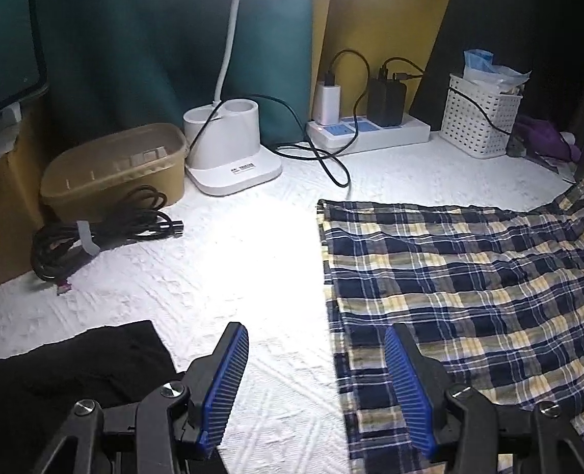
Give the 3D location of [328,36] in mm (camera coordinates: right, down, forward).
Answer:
(43, -268, 353)

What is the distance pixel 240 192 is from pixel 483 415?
0.304 m

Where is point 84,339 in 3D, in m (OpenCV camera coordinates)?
(-0.139, 0.065, 0.165)

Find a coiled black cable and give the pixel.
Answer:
(99, 235)

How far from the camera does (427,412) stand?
0.066m

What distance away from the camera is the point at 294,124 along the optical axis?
15.59 inches

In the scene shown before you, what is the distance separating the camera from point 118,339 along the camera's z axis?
0.173 m

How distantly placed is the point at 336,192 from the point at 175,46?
0.811ft

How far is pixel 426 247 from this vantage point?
9.85 inches

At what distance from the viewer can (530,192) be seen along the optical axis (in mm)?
348

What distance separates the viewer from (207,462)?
5.16 inches

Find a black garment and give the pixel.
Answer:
[44, 388]

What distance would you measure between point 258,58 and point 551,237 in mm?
368

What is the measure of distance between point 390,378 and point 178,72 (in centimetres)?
36.4

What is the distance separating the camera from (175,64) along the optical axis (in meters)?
0.299

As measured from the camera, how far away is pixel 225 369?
3.47 inches

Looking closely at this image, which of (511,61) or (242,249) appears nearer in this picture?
(242,249)

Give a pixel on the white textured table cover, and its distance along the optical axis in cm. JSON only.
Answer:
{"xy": [237, 271], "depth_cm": 24.4}

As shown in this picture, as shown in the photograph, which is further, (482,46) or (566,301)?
(482,46)

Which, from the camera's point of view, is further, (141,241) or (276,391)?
(141,241)
